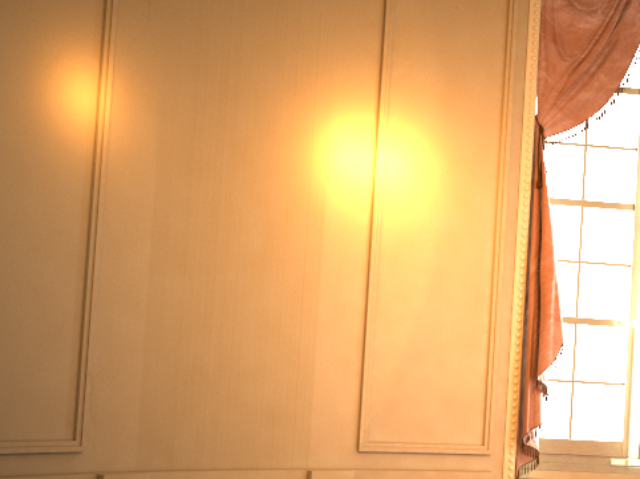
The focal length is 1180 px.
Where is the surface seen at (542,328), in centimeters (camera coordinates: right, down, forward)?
(108, 43, 566)

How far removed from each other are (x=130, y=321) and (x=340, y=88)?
4.91 ft

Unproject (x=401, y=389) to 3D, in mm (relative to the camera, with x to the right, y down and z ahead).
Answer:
(383, 712, 5590)

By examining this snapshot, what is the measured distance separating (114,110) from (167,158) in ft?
0.98

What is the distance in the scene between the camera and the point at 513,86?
19.3 ft

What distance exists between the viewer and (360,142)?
18.4 feet

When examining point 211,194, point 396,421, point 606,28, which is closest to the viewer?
point 211,194

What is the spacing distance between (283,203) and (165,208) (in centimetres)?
59

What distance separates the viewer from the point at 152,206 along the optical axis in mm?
4993

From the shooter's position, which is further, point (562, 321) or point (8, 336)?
point (562, 321)

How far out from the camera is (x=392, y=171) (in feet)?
18.6

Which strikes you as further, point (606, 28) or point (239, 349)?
point (606, 28)

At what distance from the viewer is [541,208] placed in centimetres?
589

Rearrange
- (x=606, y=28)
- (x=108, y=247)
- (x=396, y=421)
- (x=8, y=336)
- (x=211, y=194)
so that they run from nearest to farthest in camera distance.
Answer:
1. (x=8, y=336)
2. (x=108, y=247)
3. (x=211, y=194)
4. (x=396, y=421)
5. (x=606, y=28)

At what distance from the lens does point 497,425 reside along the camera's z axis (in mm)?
5711

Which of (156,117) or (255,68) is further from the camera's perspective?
(255,68)

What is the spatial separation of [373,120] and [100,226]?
4.86ft

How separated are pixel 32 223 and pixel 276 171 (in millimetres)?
1192

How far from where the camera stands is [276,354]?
17.5 feet

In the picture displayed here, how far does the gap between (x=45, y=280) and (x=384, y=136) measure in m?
1.78

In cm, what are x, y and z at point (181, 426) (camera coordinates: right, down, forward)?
(-57, 79, 504)

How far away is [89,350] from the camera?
474cm

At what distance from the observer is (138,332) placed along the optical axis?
16.1 ft
